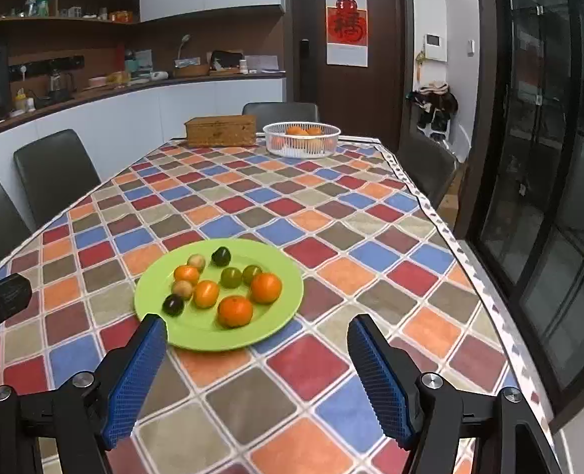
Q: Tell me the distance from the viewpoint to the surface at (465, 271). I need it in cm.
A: Estimated at 44.7 cm.
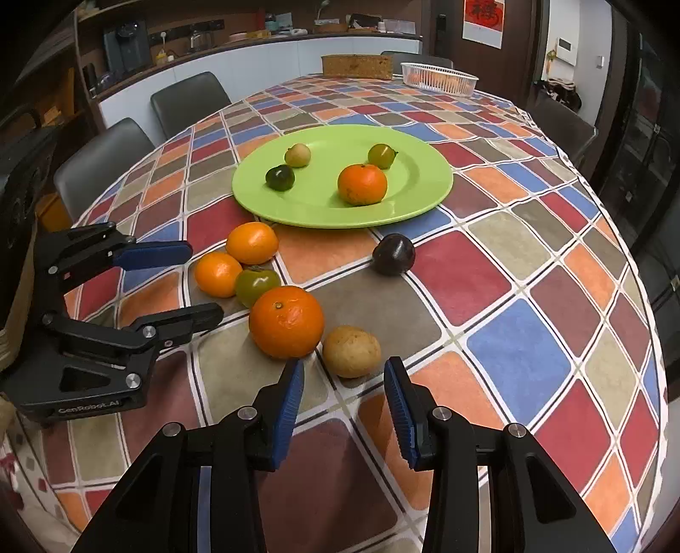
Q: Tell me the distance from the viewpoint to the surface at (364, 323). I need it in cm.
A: Estimated at 15.5 cm.
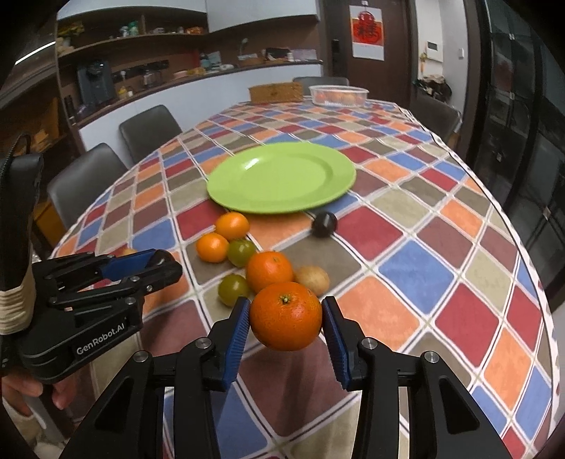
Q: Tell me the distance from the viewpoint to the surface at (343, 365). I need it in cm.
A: Estimated at 6.9 cm.
